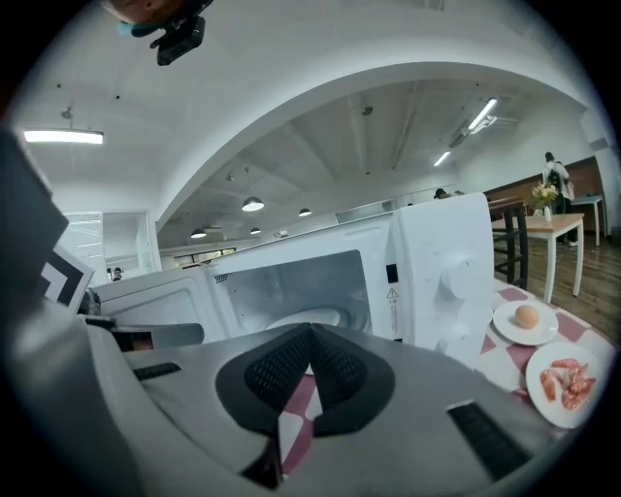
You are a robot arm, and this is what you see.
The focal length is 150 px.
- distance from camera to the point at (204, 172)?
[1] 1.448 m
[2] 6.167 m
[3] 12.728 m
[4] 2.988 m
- [1] 1.448 m
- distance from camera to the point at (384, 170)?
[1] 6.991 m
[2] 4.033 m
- [2] 4.033 m
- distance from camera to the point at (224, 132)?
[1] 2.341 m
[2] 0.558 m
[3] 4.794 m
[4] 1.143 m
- [4] 1.143 m
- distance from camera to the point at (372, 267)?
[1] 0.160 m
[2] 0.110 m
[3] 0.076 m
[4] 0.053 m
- [1] 0.160 m
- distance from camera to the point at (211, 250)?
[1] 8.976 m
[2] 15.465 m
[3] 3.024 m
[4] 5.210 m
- [4] 5.210 m
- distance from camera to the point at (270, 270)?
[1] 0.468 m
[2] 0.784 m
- [1] 0.468 m
